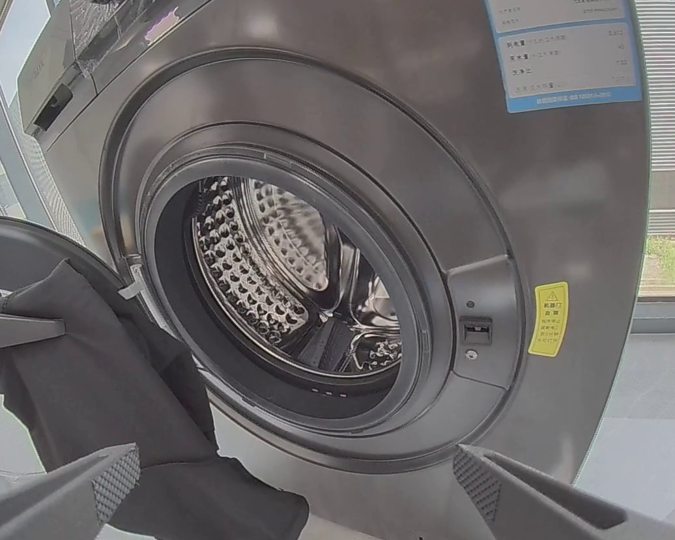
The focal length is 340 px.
real distance the point at x=339, y=529 to the point at x=225, y=519 (centimetres) = 36.6
the point at x=23, y=10 z distance from camera (centimetres) = 104.9
the point at x=225, y=519 depth value (centimetres) = 24.4
